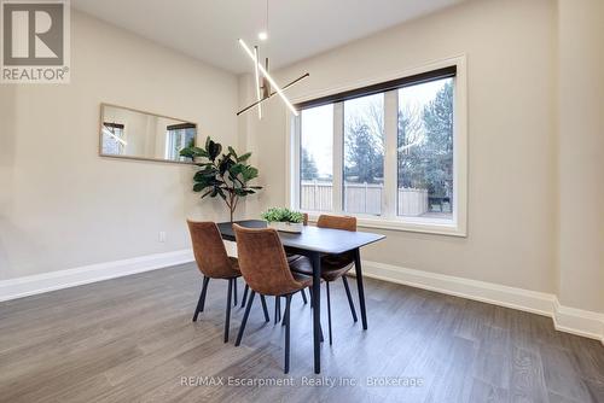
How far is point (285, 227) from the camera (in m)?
2.40
